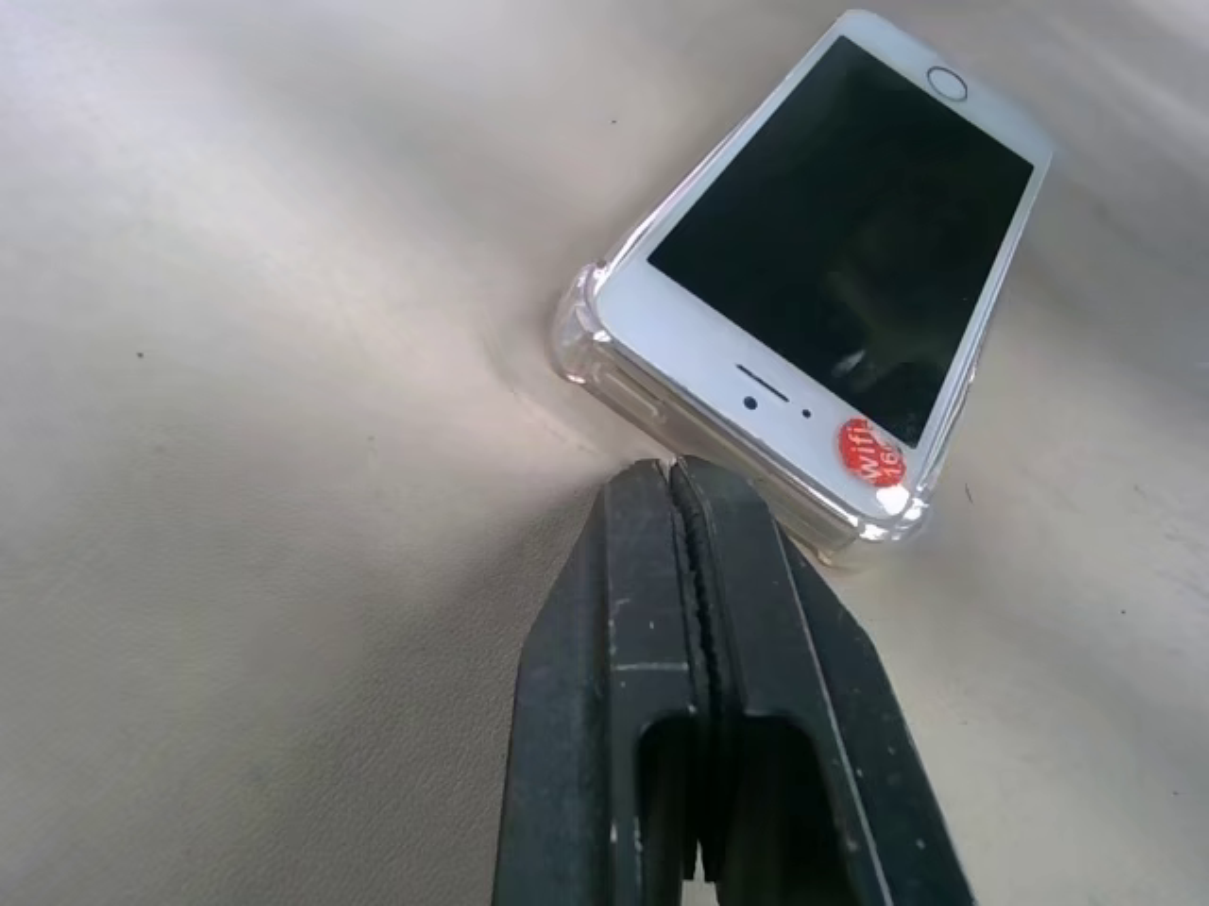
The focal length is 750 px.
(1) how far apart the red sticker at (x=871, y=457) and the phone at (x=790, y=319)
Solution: 1.0 inches
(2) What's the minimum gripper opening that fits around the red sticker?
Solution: 0.4 inches
